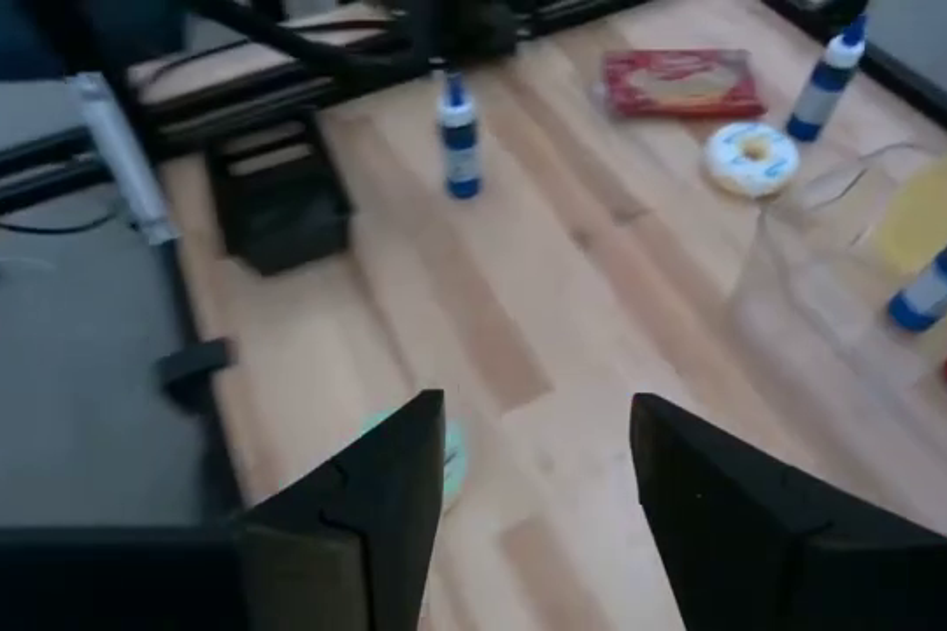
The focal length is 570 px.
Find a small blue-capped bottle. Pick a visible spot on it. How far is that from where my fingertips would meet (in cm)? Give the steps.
Where the fingertips would meet: pixel (542, 415), depth ~ 10.9 cm
Small blue-capped bottle: pixel (456, 104), depth ~ 47.4 cm
Ahead = object depth - fingertip depth = 47.4 - 10.9 = 36.5 cm
Right of the fingertips ~ -3.6 cm
Down from the fingertips ~ -19.8 cm
Distance = sqrt(ahead**2 + right**2 + down**2) = sqrt(36.5**2 + (-3.6)**2 + (-19.8)**2) = 41.7 cm
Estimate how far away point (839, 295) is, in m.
0.472
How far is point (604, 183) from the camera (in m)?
0.551
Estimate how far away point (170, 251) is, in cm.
52.2
